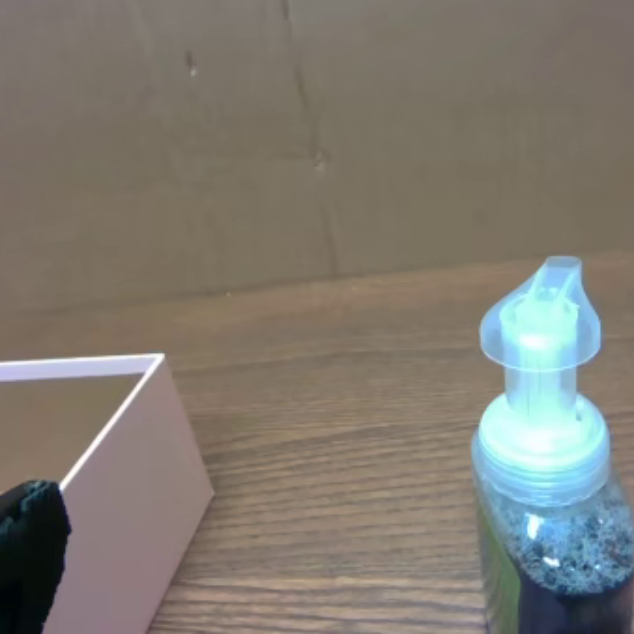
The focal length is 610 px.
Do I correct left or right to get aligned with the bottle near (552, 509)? right
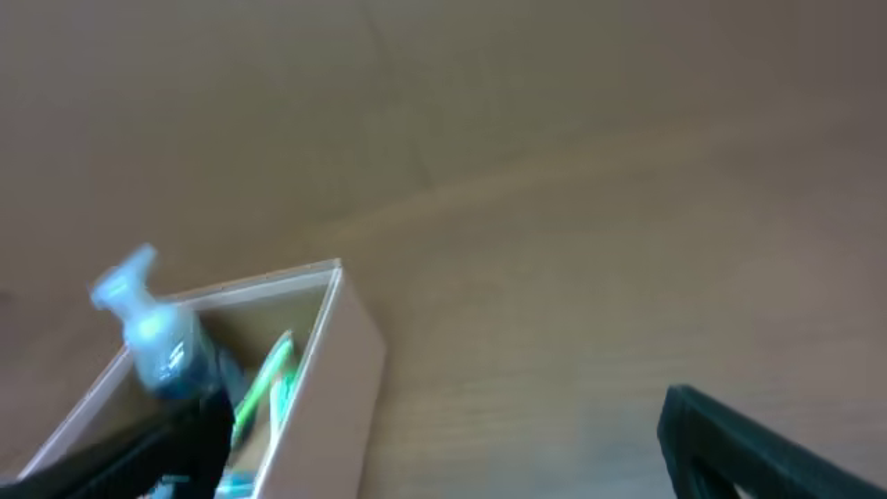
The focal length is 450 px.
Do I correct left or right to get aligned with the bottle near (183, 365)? left
